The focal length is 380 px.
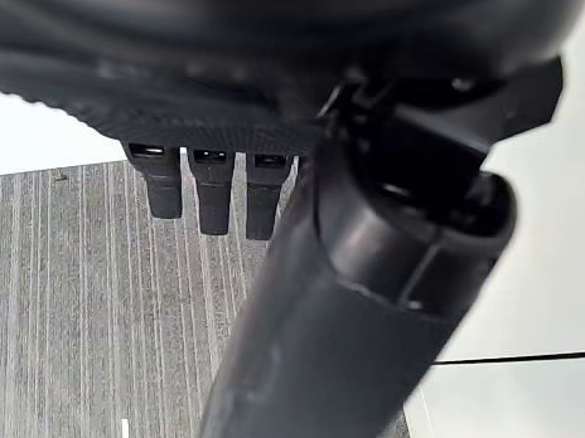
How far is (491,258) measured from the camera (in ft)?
0.180

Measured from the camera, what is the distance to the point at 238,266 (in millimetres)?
755

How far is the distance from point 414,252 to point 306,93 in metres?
0.025

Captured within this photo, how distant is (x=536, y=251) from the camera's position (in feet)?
0.894

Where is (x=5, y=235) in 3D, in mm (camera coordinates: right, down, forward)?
(-581, 34, 746)

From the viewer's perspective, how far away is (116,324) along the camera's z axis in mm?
704

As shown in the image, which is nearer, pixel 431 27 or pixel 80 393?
pixel 431 27

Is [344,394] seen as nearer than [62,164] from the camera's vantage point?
Yes

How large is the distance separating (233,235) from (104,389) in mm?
368

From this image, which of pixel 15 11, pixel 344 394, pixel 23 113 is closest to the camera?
pixel 15 11

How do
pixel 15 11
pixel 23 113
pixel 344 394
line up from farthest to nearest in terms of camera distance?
1. pixel 23 113
2. pixel 344 394
3. pixel 15 11

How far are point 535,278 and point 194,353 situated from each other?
585 millimetres

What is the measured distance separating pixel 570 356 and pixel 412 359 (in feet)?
0.878

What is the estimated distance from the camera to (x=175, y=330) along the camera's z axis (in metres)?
0.707

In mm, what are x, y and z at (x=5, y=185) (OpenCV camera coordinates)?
(-605, -70, 781)

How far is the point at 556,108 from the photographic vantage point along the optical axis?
0.065 meters

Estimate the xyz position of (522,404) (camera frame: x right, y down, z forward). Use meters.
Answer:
(0.189, 0.154, 0.321)

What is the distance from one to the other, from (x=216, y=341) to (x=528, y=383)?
20.79 inches

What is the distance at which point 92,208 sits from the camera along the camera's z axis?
0.775 metres

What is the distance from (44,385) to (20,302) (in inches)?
6.52

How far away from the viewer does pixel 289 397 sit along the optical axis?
0.064m

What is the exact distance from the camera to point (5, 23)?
42 millimetres

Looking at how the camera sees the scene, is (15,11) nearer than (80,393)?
Yes
